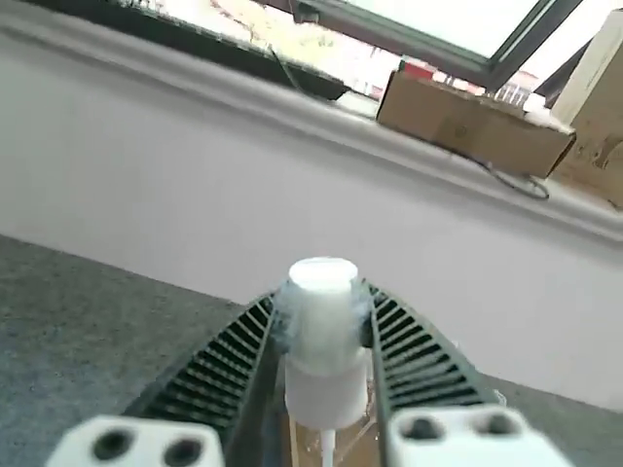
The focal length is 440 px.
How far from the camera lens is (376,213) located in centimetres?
49.5

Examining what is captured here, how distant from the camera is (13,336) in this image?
39.9 cm

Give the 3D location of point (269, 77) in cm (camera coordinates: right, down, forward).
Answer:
(-4.1, -15.3, 43.2)

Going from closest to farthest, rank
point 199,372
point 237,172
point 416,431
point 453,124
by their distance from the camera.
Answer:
point 416,431
point 199,372
point 453,124
point 237,172

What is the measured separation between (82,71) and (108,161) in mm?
90

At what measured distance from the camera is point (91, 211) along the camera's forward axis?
49.3 centimetres

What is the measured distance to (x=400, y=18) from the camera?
0.762 meters

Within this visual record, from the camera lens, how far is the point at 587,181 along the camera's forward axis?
47.4cm

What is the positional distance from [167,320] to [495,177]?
36.9cm

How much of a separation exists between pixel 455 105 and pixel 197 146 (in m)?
0.260

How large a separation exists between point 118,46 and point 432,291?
431 mm

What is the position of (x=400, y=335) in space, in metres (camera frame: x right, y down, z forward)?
(0.021, 0.024, 0.104)

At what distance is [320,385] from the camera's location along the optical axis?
12.7 centimetres

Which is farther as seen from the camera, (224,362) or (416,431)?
(224,362)

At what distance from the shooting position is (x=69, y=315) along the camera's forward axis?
0.442 metres

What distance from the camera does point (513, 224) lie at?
0.495 meters

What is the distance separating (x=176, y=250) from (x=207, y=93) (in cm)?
18.7

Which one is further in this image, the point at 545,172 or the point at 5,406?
the point at 545,172

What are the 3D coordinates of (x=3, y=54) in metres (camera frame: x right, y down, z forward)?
(-0.298, -0.173, 0.423)

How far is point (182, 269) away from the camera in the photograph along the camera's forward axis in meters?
0.526

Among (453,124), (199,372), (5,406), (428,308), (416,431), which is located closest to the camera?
(416,431)

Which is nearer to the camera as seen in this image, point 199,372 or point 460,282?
point 199,372

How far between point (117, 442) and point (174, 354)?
0.386 m
